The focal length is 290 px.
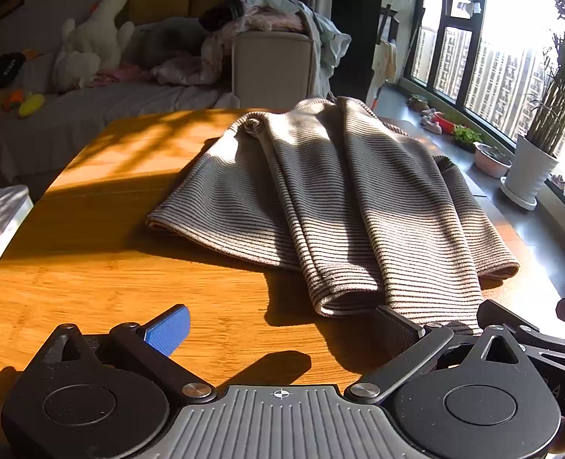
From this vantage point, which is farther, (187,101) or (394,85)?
(394,85)

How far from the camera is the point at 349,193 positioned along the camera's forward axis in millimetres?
259

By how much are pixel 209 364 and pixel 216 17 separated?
0.951 metres

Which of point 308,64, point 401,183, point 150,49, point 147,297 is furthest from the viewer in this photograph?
point 150,49

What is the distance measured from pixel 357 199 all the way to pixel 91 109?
1029 mm

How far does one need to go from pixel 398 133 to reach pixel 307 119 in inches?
4.97

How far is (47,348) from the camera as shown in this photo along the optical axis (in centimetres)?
6.3

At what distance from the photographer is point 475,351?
66 mm

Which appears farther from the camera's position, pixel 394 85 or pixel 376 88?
pixel 394 85

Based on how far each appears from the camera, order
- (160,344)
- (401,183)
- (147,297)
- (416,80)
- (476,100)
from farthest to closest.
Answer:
(416,80) → (476,100) → (401,183) → (147,297) → (160,344)

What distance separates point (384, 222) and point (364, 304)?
7.6cm

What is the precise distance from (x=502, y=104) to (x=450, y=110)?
0.666 meters

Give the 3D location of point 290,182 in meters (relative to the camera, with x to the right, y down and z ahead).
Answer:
(0.007, -0.043, 0.257)

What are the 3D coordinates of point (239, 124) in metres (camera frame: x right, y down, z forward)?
(-0.057, -0.140, 0.361)

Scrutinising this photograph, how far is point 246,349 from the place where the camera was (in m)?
0.158

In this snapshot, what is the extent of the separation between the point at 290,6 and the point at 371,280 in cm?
88.0

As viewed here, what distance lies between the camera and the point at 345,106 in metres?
0.350

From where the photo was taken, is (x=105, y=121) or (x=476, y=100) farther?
(x=476, y=100)

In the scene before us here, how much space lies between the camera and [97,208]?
24.9cm

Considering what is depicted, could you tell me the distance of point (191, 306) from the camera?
17.8 cm

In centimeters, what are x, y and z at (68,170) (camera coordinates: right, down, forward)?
(-29.8, -8.5, 31.0)

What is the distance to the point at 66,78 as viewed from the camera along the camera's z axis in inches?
40.03

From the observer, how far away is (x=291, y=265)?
0.204 meters
